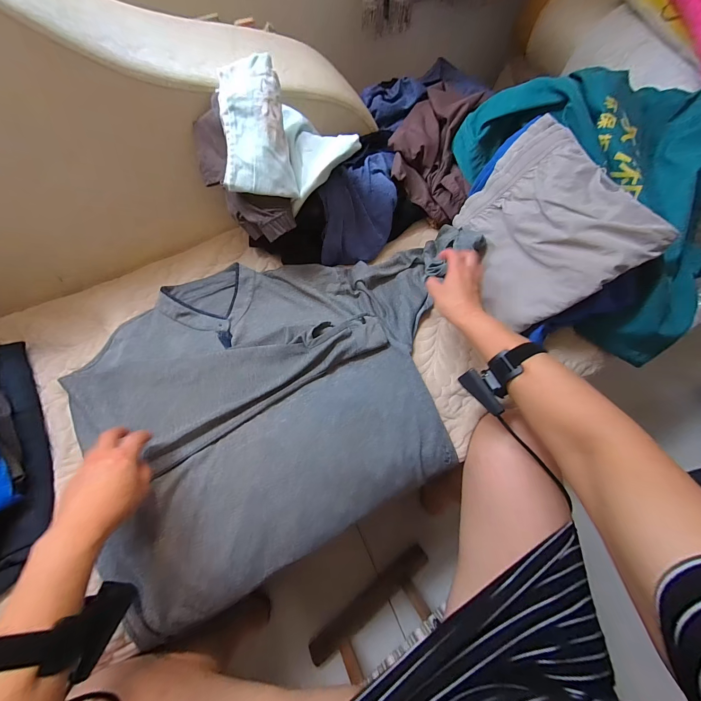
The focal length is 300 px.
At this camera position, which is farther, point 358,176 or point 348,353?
point 358,176

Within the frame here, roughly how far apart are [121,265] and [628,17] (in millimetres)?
1185

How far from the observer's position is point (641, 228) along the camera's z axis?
1.425 ft

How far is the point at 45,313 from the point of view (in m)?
0.54

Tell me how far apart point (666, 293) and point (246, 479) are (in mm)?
733

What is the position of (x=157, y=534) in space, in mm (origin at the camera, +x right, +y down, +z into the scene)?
(-262, 249, 407)

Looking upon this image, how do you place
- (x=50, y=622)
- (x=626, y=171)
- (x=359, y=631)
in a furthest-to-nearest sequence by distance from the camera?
(x=359, y=631)
(x=626, y=171)
(x=50, y=622)

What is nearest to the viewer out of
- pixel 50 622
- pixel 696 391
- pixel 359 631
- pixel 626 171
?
pixel 50 622

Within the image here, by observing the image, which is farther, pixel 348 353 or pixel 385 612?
pixel 385 612

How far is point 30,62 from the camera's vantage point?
0.36 metres

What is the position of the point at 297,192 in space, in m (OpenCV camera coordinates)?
(-0.085, -0.254, 0.484)

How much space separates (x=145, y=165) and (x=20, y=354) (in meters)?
0.38

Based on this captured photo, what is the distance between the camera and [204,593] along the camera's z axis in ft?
1.32

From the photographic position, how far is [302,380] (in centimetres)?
49.3

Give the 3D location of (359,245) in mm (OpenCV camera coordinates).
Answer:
(17, -202, 580)

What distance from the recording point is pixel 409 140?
0.60m

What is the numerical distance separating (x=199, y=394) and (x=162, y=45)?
1.721 ft

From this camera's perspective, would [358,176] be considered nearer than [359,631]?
Yes

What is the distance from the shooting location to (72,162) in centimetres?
44.9

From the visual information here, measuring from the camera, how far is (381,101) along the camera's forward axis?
2.186 feet

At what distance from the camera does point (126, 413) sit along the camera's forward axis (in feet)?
1.52

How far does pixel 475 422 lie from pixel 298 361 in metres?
0.31

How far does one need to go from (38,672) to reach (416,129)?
0.87 meters
